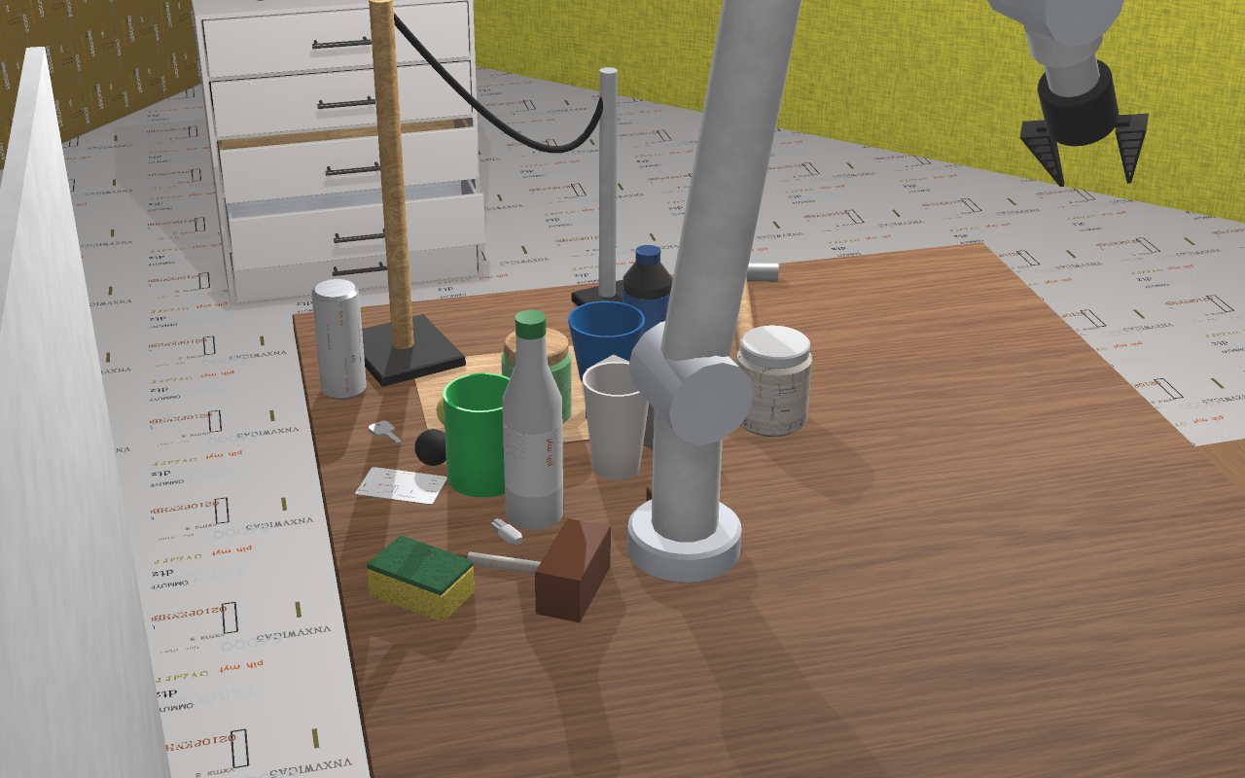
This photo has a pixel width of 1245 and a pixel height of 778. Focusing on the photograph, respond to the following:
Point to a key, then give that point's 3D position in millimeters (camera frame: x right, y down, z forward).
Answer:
[384,430], at (-267, 46, 1832)

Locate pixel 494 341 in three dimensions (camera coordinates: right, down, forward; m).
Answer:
(-0.159, -0.058, 2.020)

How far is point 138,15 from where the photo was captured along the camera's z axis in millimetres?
4808

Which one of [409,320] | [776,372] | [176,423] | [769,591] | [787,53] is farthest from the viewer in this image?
[176,423]

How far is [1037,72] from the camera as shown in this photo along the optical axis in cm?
438.1

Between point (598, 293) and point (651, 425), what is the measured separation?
0.36m

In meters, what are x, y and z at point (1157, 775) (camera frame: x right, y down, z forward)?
(0.452, 0.326, 1.374)

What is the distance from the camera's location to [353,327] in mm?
1853

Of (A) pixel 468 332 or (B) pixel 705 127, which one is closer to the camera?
(B) pixel 705 127

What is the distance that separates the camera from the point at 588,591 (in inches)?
61.20

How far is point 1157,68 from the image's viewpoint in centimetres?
421.9

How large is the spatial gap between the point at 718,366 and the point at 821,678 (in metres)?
0.30

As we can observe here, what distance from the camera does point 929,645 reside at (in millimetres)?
1520

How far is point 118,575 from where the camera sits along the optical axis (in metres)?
1.97

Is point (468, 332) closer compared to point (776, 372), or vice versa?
point (776, 372)

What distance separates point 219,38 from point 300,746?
1.66 metres

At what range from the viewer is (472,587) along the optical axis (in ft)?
5.16

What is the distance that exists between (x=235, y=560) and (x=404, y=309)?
1.18 metres

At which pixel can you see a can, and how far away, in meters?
(338, 338), 1.850 meters
